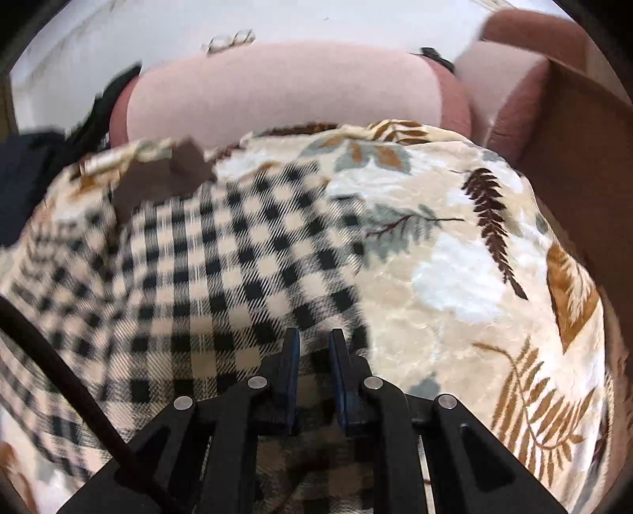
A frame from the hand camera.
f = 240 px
hey which is further back, the surface at 223,80 or the surface at 478,265 -> surface at 223,80
What's the distance to the surface at 451,267 from the camera position? Use millimeters. A rough figure will do. -> 184
Need to know if the surface at 408,126 is further from the camera than the surface at 443,426. Return a boolean. -> true
I'm wondering how far the surface at 223,80 is from the surface at 443,426. Use millimeters. A rough figure will do. -> 516
How far is the surface at 478,265 located from the surface at 219,95? Use millimeters. A rough figure will do. -> 474
